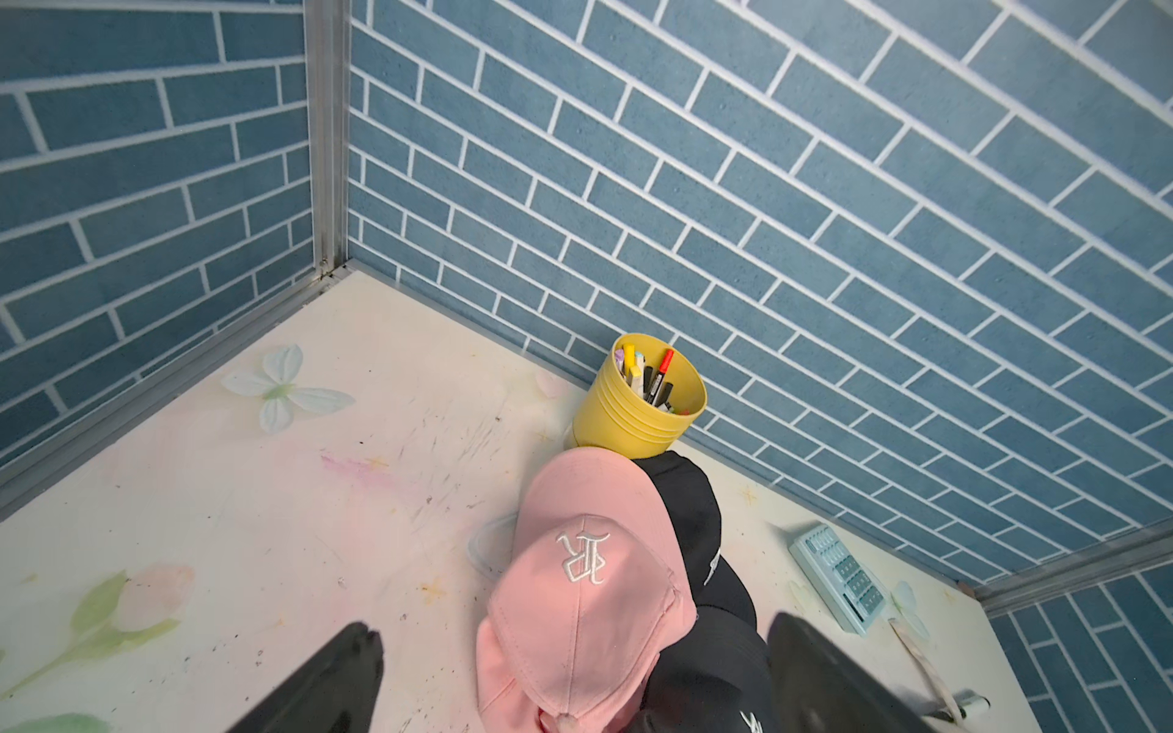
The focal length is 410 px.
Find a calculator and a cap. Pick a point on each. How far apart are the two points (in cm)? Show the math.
Calculator: pixel (849, 589), depth: about 55.2 cm
Cap: pixel (592, 604), depth: about 30.5 cm
Difference across the image: about 37.2 cm
Depth difference = 55.2 - 30.5 = 24.7 cm
Total distance = sqrt(difference across the image^2 + depth difference^2) = sqrt(37.2^2 + 24.7^2) = 44.7 cm
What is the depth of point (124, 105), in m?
0.33
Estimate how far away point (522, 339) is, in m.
0.61
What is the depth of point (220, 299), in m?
0.48
